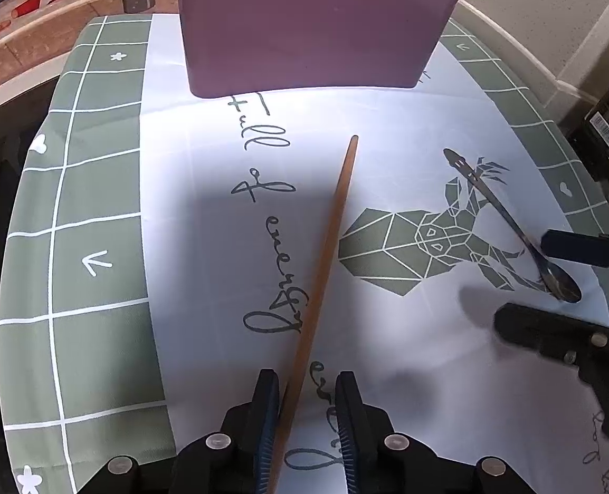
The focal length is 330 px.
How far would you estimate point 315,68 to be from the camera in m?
0.20

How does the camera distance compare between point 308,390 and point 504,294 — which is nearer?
point 308,390

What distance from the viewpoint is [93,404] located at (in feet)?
0.33

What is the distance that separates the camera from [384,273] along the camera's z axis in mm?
155

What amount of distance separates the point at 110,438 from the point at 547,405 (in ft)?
0.73

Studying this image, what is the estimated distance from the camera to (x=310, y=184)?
174 mm

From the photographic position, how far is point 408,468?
0.197 ft

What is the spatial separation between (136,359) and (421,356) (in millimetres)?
127

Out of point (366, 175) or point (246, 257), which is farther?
point (366, 175)

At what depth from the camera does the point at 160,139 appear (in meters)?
0.17

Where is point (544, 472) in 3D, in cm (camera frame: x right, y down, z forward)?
(13.9, 12.1, 11.2)

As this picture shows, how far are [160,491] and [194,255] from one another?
0.349 feet

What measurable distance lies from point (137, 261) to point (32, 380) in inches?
2.98

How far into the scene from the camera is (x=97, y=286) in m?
0.13

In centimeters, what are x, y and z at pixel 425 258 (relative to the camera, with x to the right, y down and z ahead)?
(6.3, 0.5, 16.2)

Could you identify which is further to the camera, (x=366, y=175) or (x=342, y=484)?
(x=366, y=175)

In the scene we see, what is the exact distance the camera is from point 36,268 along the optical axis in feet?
0.39

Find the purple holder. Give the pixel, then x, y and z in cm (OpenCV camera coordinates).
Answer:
(308,22), at (0.3, -13.9, 16.5)
